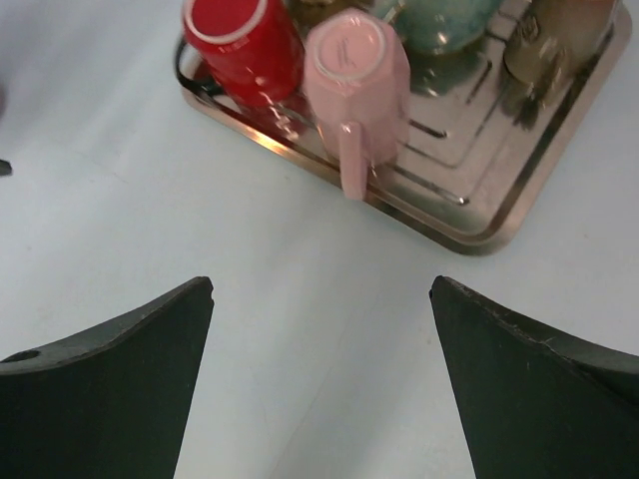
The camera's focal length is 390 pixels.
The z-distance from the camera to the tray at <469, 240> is 0.319 m.
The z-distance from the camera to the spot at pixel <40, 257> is 0.403 m.
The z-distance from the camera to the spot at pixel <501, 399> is 0.092 m.
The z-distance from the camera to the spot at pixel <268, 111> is 0.377 m.
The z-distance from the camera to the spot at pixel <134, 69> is 0.421 m.
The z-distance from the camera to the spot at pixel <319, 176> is 0.355 m.
